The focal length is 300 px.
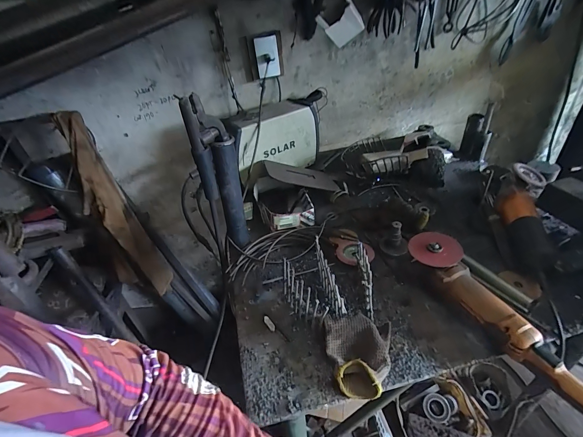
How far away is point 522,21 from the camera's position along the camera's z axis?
1.208 metres

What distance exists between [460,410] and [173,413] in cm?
109.3

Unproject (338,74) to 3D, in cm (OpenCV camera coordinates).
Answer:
(18.0, -54.7, 112.5)

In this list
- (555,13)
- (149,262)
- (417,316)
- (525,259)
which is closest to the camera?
(417,316)

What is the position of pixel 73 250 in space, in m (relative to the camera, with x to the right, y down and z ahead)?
(-0.747, 0.110, 1.013)

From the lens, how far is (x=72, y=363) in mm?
252

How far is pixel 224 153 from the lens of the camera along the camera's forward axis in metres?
0.612

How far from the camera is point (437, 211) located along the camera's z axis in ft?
2.721

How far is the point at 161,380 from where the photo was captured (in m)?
0.324

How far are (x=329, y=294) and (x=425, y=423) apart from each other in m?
0.753

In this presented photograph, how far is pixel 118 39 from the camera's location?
65.9cm

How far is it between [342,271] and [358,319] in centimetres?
18.0

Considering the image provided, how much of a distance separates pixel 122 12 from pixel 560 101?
1.785 metres

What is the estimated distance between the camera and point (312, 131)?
0.999m

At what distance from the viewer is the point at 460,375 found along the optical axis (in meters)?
1.170

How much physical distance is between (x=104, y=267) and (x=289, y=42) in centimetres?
110.4

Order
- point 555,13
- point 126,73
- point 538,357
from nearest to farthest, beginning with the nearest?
point 538,357 < point 126,73 < point 555,13

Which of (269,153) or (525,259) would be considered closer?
(525,259)

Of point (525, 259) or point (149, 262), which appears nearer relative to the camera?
point (525, 259)

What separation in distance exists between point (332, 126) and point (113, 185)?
83.7 cm

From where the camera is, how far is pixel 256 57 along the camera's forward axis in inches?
38.33

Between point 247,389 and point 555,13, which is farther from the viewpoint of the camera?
point 555,13

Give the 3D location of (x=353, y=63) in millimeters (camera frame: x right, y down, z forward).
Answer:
(236, -589, 1125)
